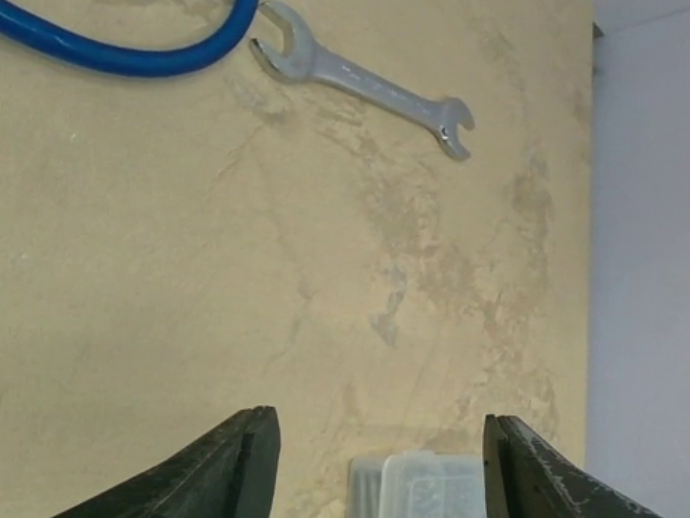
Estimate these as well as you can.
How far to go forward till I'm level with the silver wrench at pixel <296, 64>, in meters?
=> 0.279 m
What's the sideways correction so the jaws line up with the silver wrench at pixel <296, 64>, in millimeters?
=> 60 mm left
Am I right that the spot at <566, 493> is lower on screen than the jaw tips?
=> yes
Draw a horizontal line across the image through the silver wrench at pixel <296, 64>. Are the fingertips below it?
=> yes
